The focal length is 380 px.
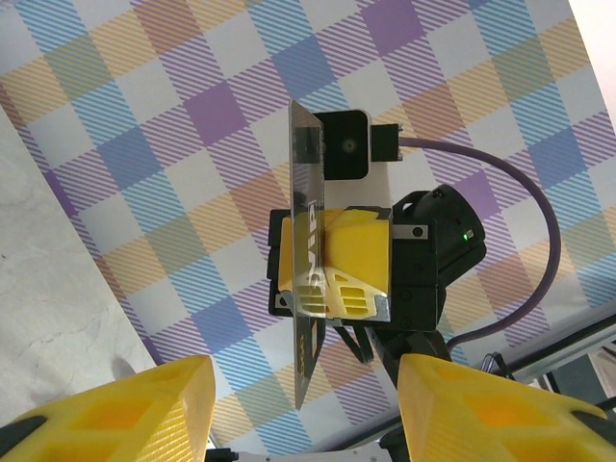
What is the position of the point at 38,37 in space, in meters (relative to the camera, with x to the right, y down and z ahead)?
(-0.457, -0.338, 0.647)

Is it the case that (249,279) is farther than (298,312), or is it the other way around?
(249,279)

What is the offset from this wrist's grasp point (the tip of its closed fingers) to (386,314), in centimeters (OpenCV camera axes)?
(3.8, 0.3, 8.3)

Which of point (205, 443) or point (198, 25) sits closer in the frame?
point (205, 443)

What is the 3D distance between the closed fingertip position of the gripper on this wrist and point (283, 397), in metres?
0.71

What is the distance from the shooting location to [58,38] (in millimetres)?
649

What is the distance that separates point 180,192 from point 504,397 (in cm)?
67.9

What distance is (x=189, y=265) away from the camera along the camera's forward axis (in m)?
0.70

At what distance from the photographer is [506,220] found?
2.351 feet

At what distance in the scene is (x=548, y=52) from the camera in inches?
26.78

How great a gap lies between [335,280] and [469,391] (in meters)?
0.09

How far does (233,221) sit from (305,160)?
1.960ft

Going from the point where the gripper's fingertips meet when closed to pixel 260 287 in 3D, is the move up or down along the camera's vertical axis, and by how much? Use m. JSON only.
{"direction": "down", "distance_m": 0.069}

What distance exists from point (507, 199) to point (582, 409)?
0.74 m

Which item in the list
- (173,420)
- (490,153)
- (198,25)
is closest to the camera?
(173,420)

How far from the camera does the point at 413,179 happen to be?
701 mm

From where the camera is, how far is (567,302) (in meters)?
0.74

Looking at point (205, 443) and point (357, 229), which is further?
point (357, 229)

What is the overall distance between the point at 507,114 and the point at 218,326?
67.1 centimetres

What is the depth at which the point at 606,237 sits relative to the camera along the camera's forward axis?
0.73 m

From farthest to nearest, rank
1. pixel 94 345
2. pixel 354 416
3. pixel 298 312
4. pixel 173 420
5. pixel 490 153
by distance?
pixel 354 416
pixel 490 153
pixel 94 345
pixel 298 312
pixel 173 420

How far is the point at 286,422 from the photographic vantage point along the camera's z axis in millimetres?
751

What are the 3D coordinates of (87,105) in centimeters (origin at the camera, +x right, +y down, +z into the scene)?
(-38.2, -22.5, 66.4)

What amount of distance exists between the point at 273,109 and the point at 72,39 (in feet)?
1.21

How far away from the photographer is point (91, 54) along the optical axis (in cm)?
65.4

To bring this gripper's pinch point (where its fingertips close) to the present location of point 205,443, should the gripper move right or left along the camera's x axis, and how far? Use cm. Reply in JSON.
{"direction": "left", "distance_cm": 2.3}

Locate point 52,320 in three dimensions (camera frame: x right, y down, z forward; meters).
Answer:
(-0.325, 0.114, 0.486)
